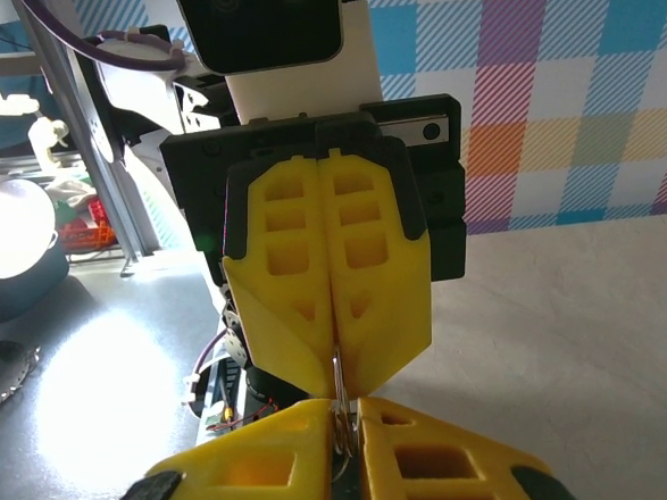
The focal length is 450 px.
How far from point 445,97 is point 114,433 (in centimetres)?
49.8

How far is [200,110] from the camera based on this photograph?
0.272 meters

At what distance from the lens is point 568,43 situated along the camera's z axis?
0.621m

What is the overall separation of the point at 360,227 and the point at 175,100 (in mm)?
249

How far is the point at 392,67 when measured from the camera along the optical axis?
623 mm

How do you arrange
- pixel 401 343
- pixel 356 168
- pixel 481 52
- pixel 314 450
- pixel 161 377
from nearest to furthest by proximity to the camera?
pixel 314 450
pixel 401 343
pixel 356 168
pixel 161 377
pixel 481 52

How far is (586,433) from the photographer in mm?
436

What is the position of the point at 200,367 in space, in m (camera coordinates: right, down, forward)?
(-0.162, 0.143, 0.542)

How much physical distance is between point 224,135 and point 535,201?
737mm

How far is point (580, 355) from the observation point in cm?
51.5

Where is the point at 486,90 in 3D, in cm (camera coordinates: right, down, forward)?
(22.4, -23.3, 65.1)

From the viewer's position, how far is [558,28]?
0.608 metres

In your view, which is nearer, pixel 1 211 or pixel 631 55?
pixel 1 211

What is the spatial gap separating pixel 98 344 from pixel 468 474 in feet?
2.067

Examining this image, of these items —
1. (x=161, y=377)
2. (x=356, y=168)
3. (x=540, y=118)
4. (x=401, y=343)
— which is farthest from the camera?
(x=540, y=118)

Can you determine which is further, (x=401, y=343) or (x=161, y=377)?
(x=161, y=377)

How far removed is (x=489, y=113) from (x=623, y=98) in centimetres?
20.8

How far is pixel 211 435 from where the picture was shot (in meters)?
0.467

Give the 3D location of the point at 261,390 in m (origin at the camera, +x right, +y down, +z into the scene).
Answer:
(-0.077, 0.150, 0.476)

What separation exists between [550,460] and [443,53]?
515 mm

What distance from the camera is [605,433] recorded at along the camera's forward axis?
1.425ft

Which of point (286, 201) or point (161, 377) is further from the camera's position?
point (161, 377)

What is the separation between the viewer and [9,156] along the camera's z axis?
1129 mm
